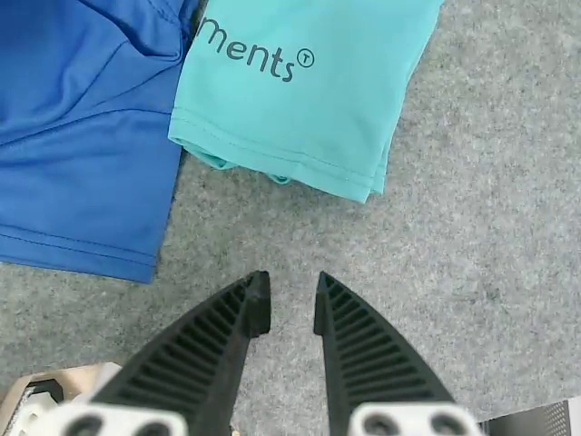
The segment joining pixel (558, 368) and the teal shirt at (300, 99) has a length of 12.3 inches.
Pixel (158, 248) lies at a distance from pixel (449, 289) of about 8.4 inches.
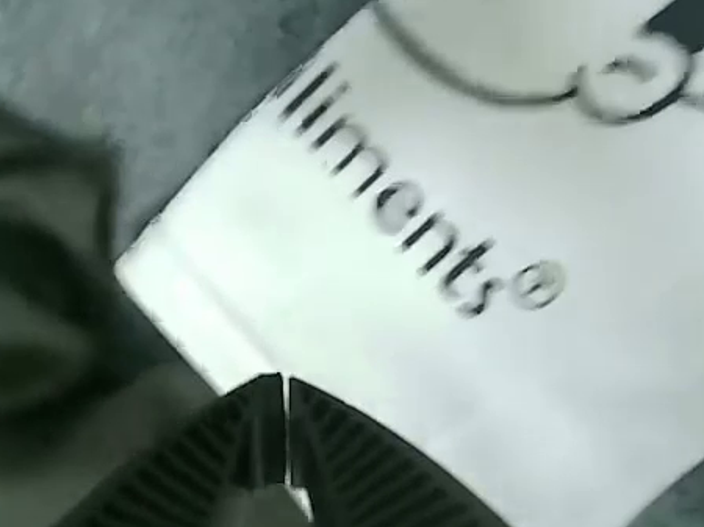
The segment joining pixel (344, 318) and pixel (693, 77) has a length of 4.5 inches.
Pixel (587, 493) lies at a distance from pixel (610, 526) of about 0.5 inches.
